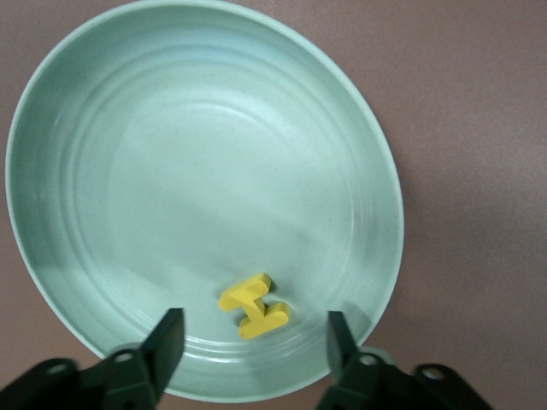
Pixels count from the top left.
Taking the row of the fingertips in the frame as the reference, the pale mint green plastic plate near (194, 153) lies above it.
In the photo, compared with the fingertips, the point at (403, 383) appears lower.
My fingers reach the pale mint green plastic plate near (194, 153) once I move 3.1 cm to the left, 9.0 cm up and 1.3 cm forward.
